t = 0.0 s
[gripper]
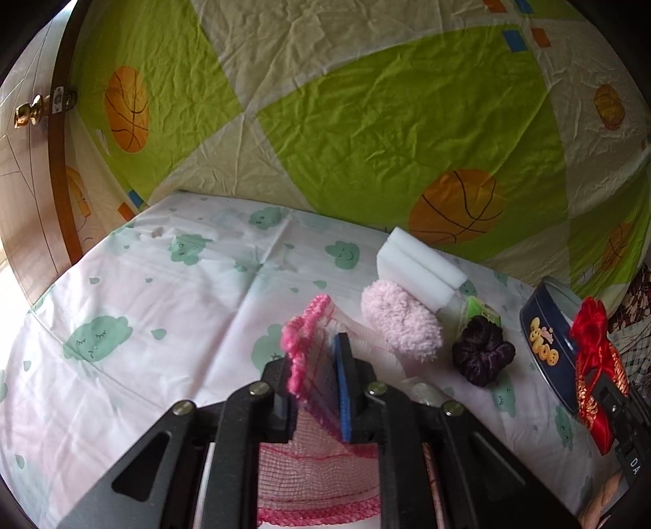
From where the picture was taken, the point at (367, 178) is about 299 mm away.
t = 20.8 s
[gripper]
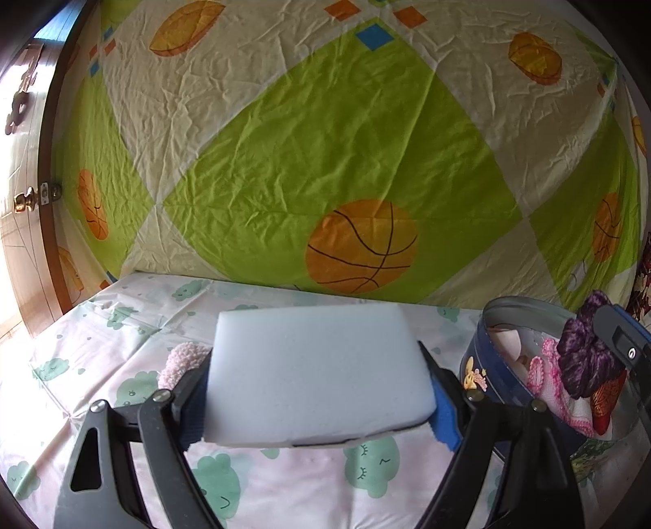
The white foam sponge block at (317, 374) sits 85 mm from the camera.
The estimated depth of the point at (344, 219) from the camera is 303 mm.
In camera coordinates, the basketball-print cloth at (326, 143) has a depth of 263 mm.
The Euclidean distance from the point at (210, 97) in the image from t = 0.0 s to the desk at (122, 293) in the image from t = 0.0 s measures 263 mm.
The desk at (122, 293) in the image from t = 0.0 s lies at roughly 174 mm from the camera.
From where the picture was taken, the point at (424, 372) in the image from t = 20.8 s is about 86 mm away.
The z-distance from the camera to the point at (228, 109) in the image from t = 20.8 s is 254 mm.
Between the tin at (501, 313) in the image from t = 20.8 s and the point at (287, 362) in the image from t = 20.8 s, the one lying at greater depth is the tin at (501, 313) in the image from t = 20.8 s.
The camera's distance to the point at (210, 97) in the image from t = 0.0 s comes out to 242 mm.
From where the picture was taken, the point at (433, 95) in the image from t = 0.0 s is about 214 mm away.
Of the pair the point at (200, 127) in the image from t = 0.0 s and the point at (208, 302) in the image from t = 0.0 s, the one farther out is the point at (200, 127) in the image from t = 0.0 s.
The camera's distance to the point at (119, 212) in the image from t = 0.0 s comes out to 394 mm.
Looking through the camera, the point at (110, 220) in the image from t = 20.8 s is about 360 mm away.
